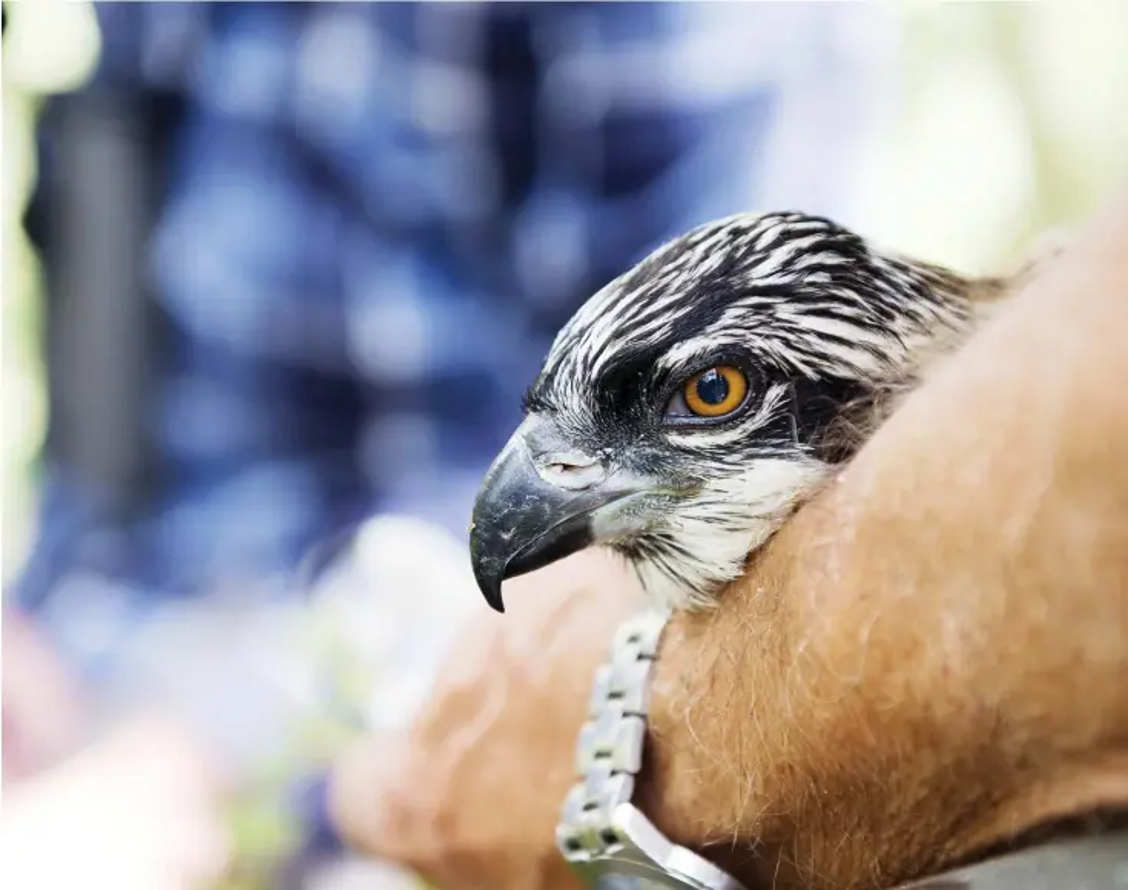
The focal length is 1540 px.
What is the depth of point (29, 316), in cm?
42.1
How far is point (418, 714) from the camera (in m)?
0.392
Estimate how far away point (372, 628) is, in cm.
41.7
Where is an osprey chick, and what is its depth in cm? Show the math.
Position in the image: (709, 398)
Opposite edges: (474, 568), (907, 260)
Span in pixels = √((907 − 474)² + (568 − 260)²) = 531 px
Real span ≈ 10.5 cm
Depth = focal length × real span ÷ span in pixels = 1540 × 10.5 ÷ 531 = 30.5 cm
